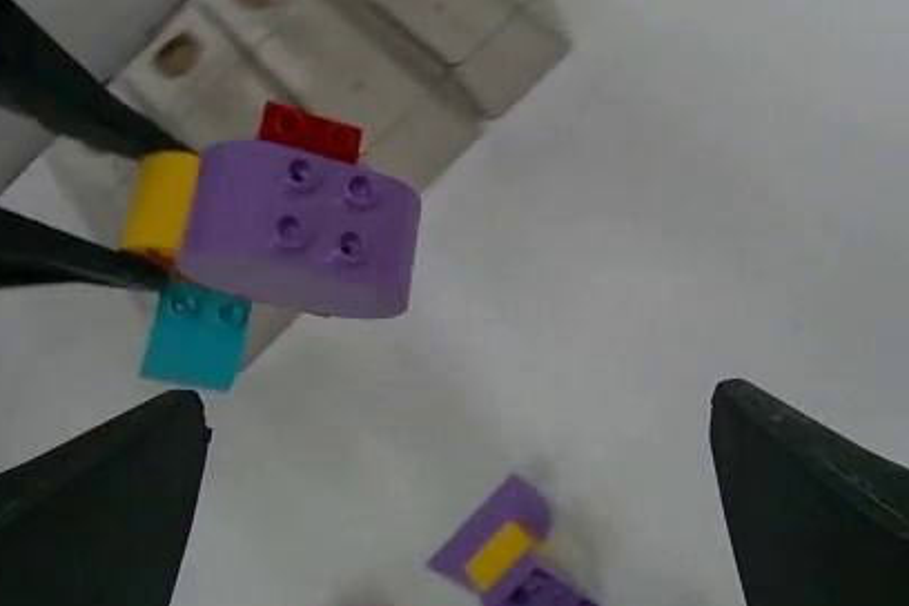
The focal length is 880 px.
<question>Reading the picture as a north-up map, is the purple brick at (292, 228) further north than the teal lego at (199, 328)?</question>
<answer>yes</answer>
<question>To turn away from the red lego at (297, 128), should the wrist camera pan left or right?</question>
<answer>right</answer>
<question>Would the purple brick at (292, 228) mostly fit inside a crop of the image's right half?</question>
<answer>no</answer>
